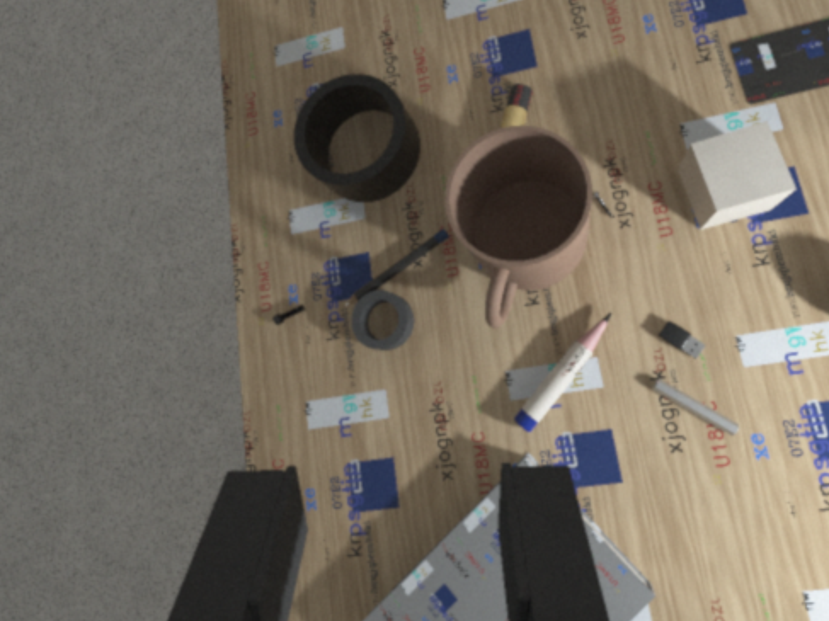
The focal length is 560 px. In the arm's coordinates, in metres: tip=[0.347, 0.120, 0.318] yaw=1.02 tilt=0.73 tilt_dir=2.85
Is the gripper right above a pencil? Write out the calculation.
Pencil: pixel (400, 266)
Where the gripper would land if it went straight down: (517, 411)
Offset right in the picture ~ -0.089 m
Offset up in the picture ~ 0.116 m
Picture right, in the arm's axes = (cos(yaw), sin(yaw)) = (cos(1.02), sin(1.02)) = (0.523, 0.852)
Picture up, in the arm's axes = (-sin(yaw), cos(yaw)) = (-0.852, 0.523)
Move = offset right * picture right + offset up * picture up = -0.089 * (0.523, 0.852) + 0.116 * (-0.852, 0.523) = (-0.145, -0.015) m
Goal = tip + move = (0.347, 0.120) + (-0.145, -0.015) = (0.202, 0.105) m
Length of the move = sqrt((-0.145)**2 + (-0.015)**2) = 0.146 m
Lined up (within 0.02 m)? 0.146 >= 0.02, so no
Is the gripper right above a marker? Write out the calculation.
Marker: pixel (559, 378)
Where the gripper would land if it went straight down: (517, 411)
Offset right in the picture ~ 0.033 m
Offset up in the picture ~ 0.024 m
Picture right, in the arm's axes = (cos(yaw), sin(yaw)) = (cos(1.02), sin(1.02)) = (0.523, 0.852)
Picture up, in the arm's axes = (-sin(yaw), cos(yaw)) = (-0.852, 0.523)
Move = offset right * picture right + offset up * picture up = 0.033 * (0.523, 0.852) + 0.024 * (-0.852, 0.523) = (-0.003, 0.041) m
Goal = tip + move = (0.347, 0.120) + (-0.003, 0.041) = (0.344, 0.161) m
Length of the move = sqrt((-0.003)**2 + 0.041**2) = 0.041 m
Lined up (within 0.02 m)? 0.041 >= 0.02, so no
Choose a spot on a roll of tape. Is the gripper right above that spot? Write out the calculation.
Roll of tape: pixel (363, 319)
Where the gripper would land if it went straight down: (517, 411)
Offset right in the picture ~ -0.119 m
Offset up in the picture ~ 0.074 m
Picture right, in the arm's axes = (cos(yaw), sin(yaw)) = (cos(1.02), sin(1.02)) = (0.523, 0.852)
Picture up, in the arm's axes = (-sin(yaw), cos(yaw)) = (-0.852, 0.523)
Move = offset right * picture right + offset up * picture up = -0.119 * (0.523, 0.852) + 0.074 * (-0.852, 0.523) = (-0.125, -0.063) m
Goal = tip + move = (0.347, 0.120) + (-0.125, -0.063) = (0.222, 0.057) m
Length of the move = sqrt((-0.125)**2 + (-0.063)**2) = 0.140 m
Lined up (within 0.02 m)? 0.140 >= 0.02, so no
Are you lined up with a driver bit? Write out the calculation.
Driver bit: pixel (697, 407)
Where the gripper would land if it went straight down: (517, 411)
Offset right in the picture ~ 0.127 m
Offset up in the picture ~ 0.003 m
Picture right, in the arm's axes = (cos(yaw), sin(yaw)) = (cos(1.02), sin(1.02)) = (0.523, 0.852)
Picture up, in the arm's axes = (-sin(yaw), cos(yaw)) = (-0.852, 0.523)
Move = offset right * picture right + offset up * picture up = 0.127 * (0.523, 0.852) + 0.003 * (-0.852, 0.523) = (0.064, 0.110) m
Goal = tip + move = (0.347, 0.120) + (0.064, 0.110) = (0.411, 0.230) m
Length of the move = sqrt(0.064**2 + 0.110**2) = 0.127 m
Lined up (within 0.02 m)? 0.127 >= 0.02, so no
